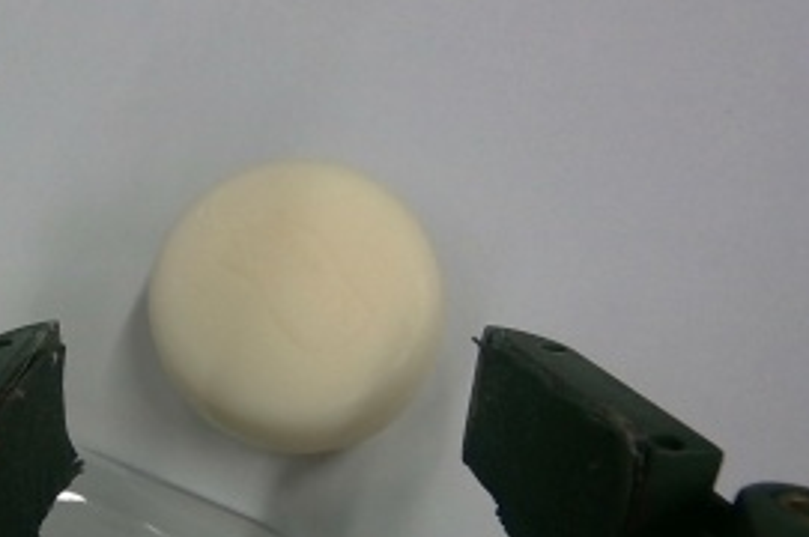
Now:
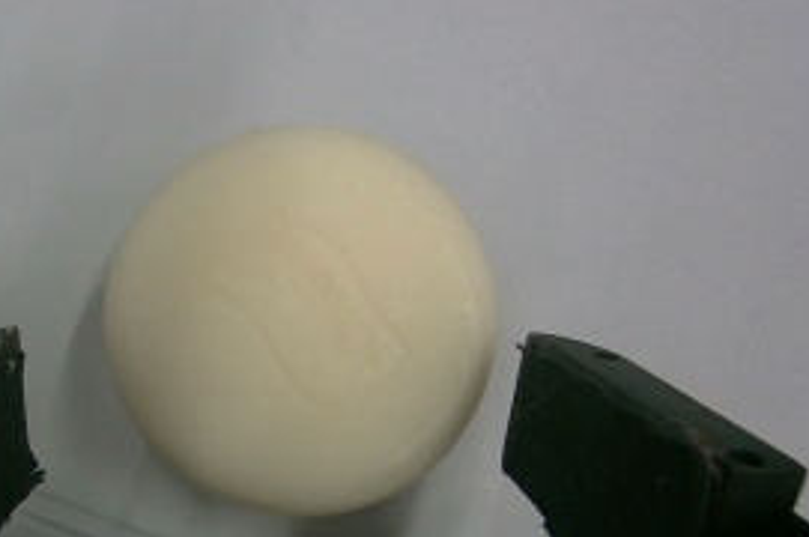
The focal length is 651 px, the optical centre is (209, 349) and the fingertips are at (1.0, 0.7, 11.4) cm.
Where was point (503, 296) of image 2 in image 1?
[455, 297]
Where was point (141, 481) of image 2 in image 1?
[176, 430]
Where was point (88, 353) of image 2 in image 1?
[141, 323]
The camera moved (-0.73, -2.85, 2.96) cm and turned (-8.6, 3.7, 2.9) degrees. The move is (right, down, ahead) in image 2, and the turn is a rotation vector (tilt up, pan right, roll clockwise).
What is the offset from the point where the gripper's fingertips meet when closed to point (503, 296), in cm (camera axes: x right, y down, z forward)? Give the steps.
Match in image 1: (455, 297)
Lens distortion: small
Corrected for the turn = (455, 297) rotated by (8.6, -3.7, -2.9) degrees = (408, 187)
Disparity in y = 187 − 296 = -109 px
Pixels from centre = 187 − 349 = -162 px
Depth = (focal length × move down − pixels from centre × move ahead) ÷ disparity = (651 × (-2.85) − (-162) × 2.96) ÷ (-109) = (-1855.35 − (-479.52)) ÷ (-109) = -1375.83 ÷ (-109) = 12.6 cm
Right of the camera = (x − centre x) × depth ÷ focal length = (503 − 209) × 12.6 ÷ 651 = 5.7 cm
Down from the camera = (y − centre y) × depth ÷ focal length = (296 − 349) × 12.6 ÷ 651 = -1.0 cm
From the fingertips = (right, down, depth) − fingertips = (5.7, -1.0, 12.6) − (1.0, 0.7, 11.4) = (4.7, -1.7, 1.2) cm
Is that point where the fingertips would close? no
